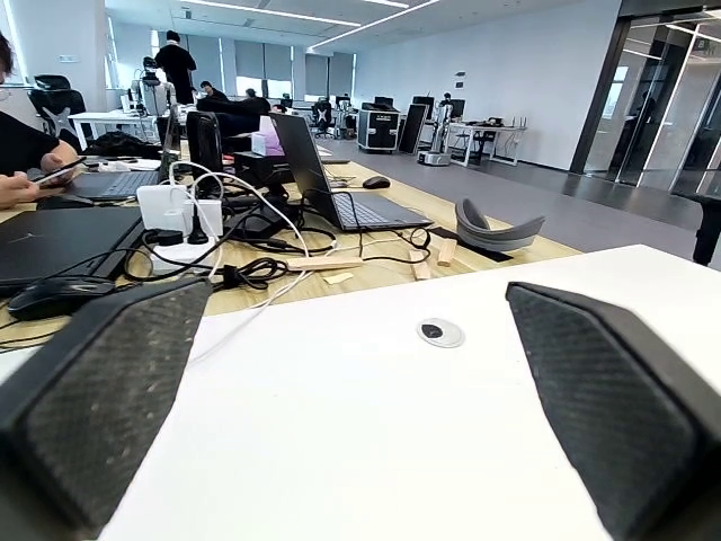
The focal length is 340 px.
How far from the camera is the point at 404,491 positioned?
0.245 metres

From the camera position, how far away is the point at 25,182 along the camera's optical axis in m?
0.780

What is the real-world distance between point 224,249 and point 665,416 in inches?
25.33

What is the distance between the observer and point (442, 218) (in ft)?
2.970

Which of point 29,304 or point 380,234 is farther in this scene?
point 380,234

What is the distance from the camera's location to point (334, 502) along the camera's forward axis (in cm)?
23.5

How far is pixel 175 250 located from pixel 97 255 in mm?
106

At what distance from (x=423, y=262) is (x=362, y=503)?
17.43 inches

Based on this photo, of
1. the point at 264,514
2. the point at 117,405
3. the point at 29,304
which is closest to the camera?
the point at 117,405

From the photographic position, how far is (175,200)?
579mm

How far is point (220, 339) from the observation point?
382 mm

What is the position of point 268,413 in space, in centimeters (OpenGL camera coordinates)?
(-7.9, -11.8, -29.9)

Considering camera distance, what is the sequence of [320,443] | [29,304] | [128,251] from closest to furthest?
[320,443] < [29,304] < [128,251]

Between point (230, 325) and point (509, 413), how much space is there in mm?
315

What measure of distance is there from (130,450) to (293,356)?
12.22 inches

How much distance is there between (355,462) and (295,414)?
68 mm

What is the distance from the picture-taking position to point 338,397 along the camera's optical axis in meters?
0.321

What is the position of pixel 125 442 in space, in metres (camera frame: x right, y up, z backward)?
(-0.042, -0.030, -0.062)

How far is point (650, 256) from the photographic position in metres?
0.705

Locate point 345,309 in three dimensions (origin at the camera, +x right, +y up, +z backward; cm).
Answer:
(-1.8, -4.1, -45.7)

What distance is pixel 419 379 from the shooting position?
34.9 centimetres

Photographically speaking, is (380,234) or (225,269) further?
(380,234)
